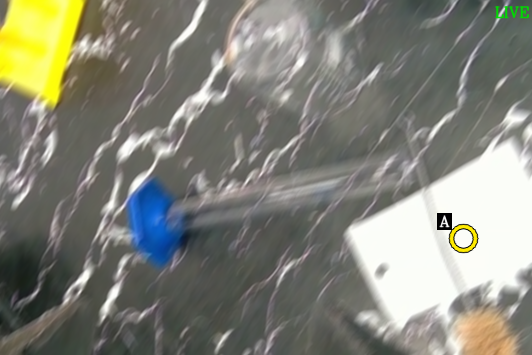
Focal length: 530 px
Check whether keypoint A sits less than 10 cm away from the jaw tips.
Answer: no
